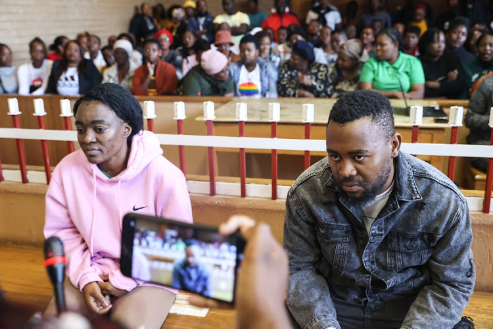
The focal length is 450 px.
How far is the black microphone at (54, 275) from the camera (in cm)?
84.4
